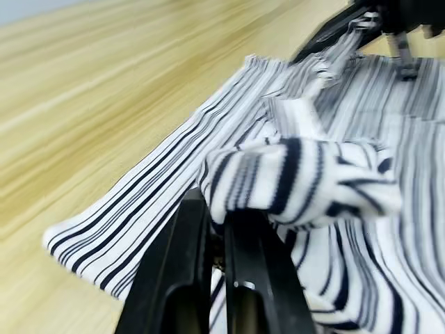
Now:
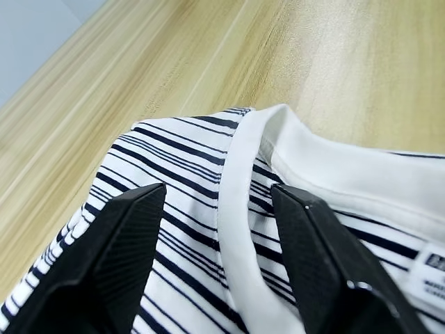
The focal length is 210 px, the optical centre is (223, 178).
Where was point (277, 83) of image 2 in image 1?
hidden
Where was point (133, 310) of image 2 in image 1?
on the gripper
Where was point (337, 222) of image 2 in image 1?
on the gripper
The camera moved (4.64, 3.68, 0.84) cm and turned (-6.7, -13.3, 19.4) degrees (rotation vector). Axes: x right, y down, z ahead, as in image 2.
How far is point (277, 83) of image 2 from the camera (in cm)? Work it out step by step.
Same point in image 1: hidden, so can't triangulate
Depth ~ 15.8 cm
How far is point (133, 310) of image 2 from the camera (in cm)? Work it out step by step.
Same point in image 1: it moves with the camera, so can't triangulate
Depth ~ 6.9 cm
